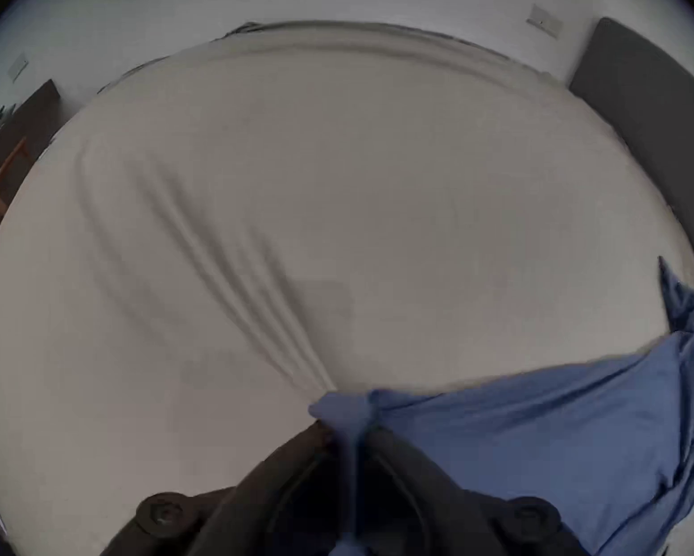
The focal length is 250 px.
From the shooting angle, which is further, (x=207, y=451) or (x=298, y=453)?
(x=207, y=451)

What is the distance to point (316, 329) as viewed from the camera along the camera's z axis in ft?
0.438

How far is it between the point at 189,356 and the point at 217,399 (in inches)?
1.19

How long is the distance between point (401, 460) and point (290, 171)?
0.649ft

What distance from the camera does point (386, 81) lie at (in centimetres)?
28.4

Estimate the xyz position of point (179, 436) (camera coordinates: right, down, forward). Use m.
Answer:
(-0.095, 0.085, 0.102)

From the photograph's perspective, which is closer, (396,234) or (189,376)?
(189,376)

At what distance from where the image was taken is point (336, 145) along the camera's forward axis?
0.671 ft

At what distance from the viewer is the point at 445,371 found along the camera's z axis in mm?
126

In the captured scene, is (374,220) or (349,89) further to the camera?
(349,89)

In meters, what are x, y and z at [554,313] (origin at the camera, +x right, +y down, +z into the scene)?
(0.151, 0.022, 0.144)

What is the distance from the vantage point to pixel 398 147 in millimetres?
208

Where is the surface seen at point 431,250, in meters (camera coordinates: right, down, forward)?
(0.055, -0.018, 0.159)

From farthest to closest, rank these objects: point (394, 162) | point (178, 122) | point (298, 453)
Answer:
point (178, 122) > point (394, 162) > point (298, 453)

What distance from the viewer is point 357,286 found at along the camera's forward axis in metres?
0.146

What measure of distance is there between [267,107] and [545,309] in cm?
33.0

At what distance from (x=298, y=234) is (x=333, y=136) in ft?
0.378

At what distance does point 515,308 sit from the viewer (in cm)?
14.4

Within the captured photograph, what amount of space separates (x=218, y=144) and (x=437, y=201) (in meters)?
0.207

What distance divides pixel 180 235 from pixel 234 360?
0.341ft

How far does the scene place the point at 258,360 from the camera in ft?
0.409

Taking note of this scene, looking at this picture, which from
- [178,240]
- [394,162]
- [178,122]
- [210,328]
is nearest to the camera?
[210,328]

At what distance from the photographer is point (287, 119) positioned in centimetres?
22.6
